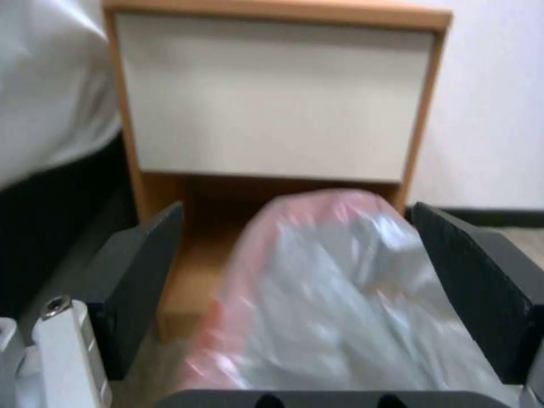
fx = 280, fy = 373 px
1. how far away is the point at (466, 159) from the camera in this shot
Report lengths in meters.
I'd say 0.739 meters.
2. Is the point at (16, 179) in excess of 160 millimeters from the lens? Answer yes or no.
yes
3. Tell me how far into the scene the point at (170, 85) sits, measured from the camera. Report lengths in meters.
The depth is 0.331 meters.
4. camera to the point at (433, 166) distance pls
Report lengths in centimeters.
The depth is 74.6 centimeters.
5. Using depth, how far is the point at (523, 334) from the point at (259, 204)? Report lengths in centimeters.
66.2 centimeters or so.
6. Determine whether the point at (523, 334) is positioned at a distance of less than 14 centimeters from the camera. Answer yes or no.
yes
